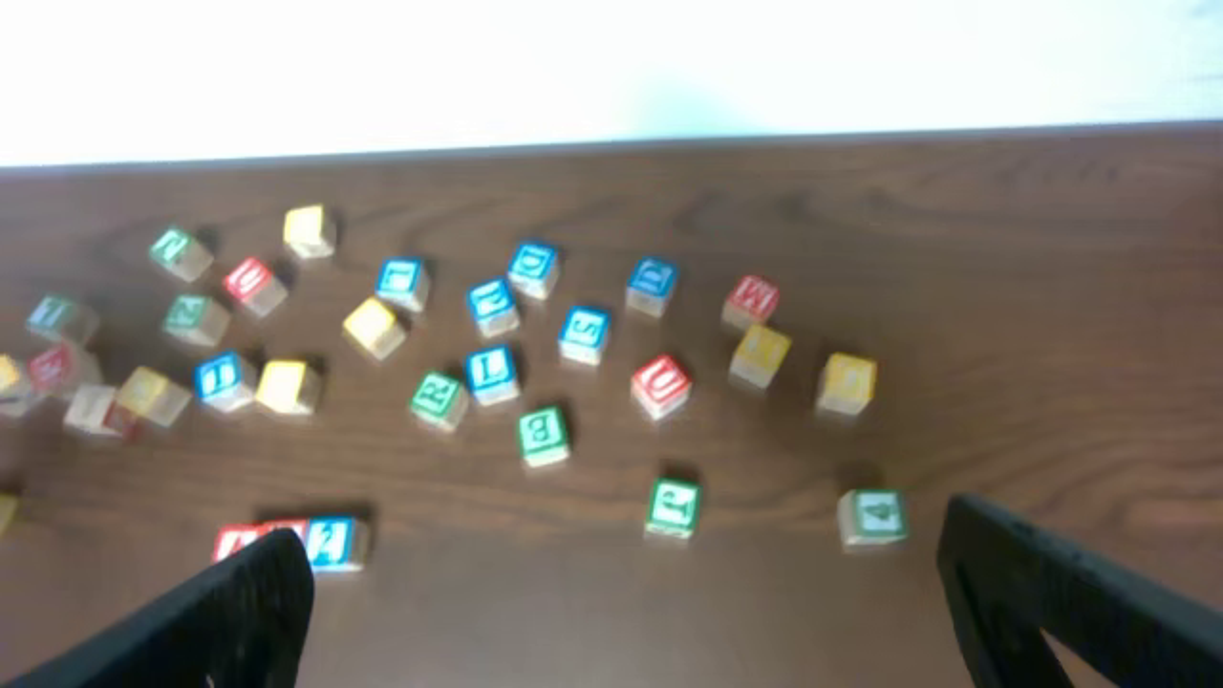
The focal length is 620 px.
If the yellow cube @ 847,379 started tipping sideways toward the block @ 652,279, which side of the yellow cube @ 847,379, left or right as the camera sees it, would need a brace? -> Left.
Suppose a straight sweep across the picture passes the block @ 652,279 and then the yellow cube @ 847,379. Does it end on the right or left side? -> Right.
